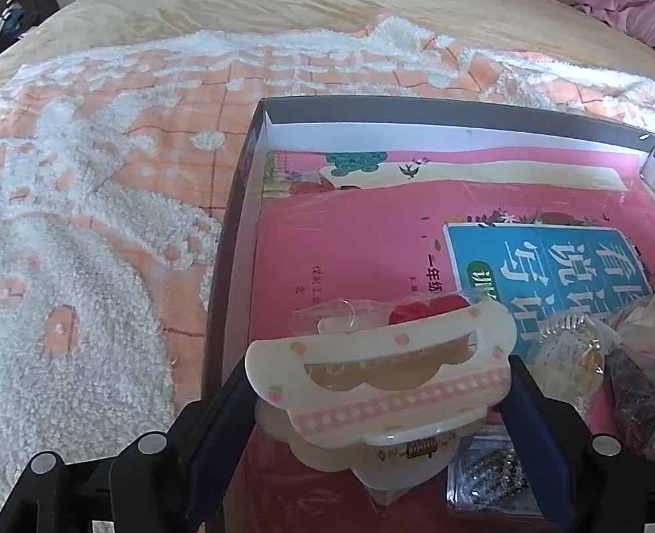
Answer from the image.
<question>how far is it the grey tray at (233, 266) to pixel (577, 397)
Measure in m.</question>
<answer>Around 0.142m.</answer>
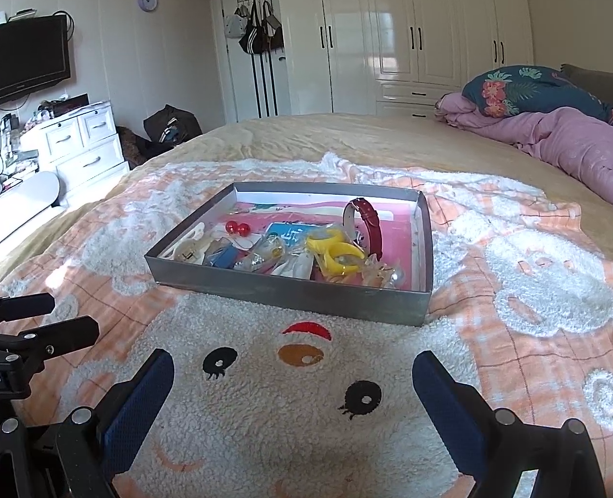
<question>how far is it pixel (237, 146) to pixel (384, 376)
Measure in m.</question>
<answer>Around 0.939m.</answer>
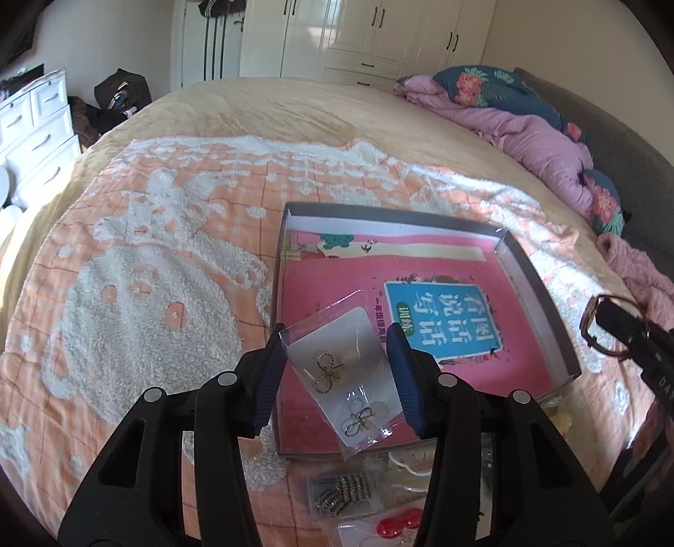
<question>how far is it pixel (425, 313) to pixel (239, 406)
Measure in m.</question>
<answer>Around 0.201m.</answer>
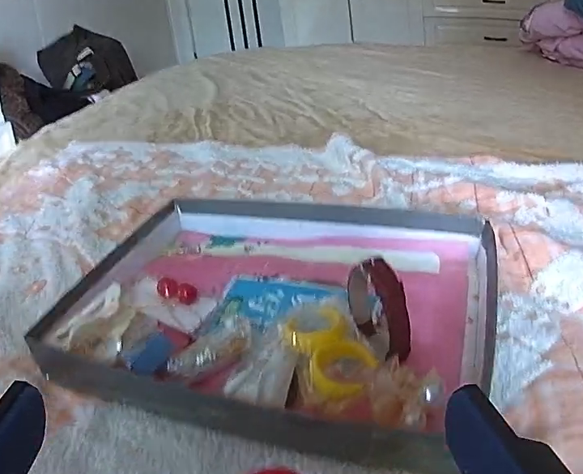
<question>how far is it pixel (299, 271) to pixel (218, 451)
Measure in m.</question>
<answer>Around 0.184m.</answer>
